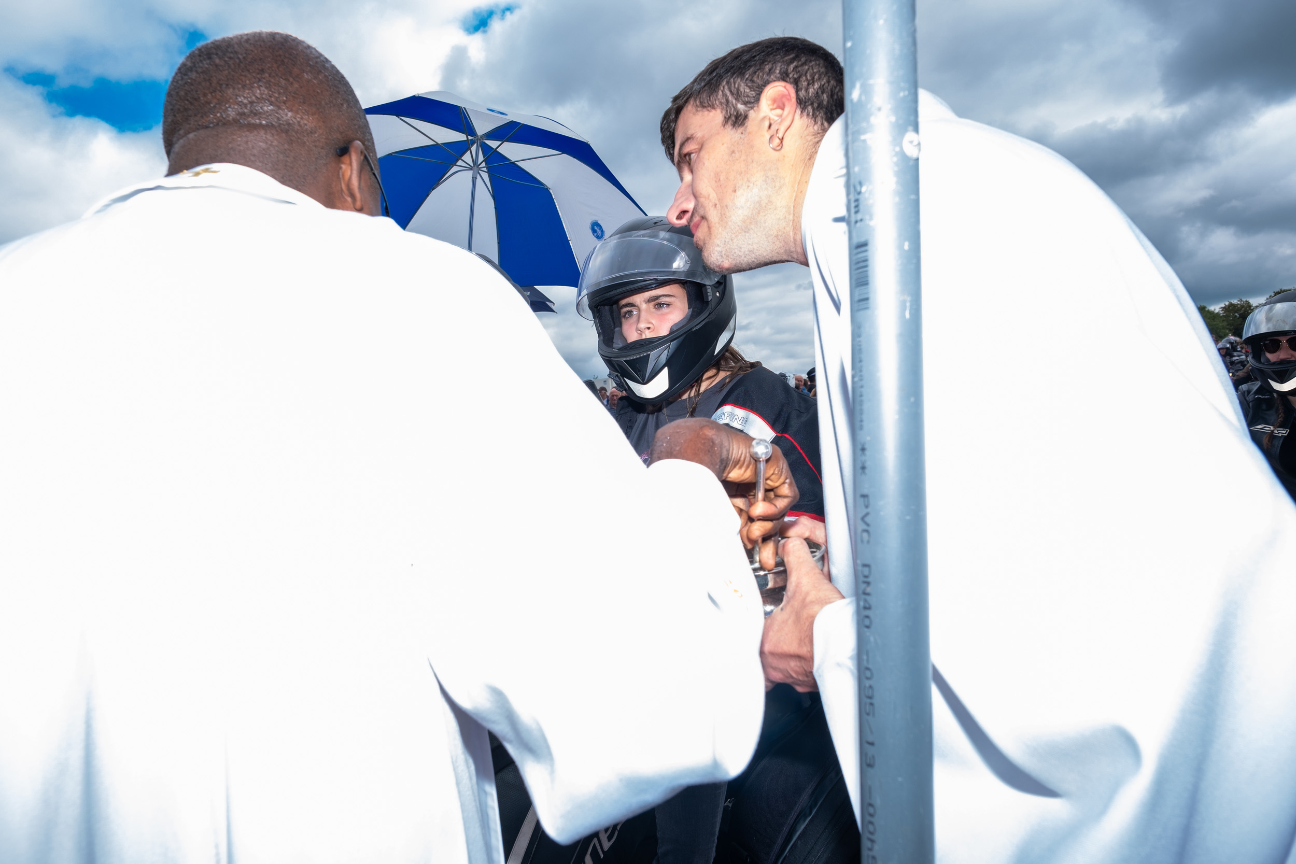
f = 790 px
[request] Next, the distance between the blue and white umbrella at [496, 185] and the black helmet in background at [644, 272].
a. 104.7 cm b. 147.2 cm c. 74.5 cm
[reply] b
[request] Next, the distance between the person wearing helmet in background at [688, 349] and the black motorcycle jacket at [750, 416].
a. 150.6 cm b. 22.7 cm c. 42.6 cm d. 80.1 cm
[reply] b
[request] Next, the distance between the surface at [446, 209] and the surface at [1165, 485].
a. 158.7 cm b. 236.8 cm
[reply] b
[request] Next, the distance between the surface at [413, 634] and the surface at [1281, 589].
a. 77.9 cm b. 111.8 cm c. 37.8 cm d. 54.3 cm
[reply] d
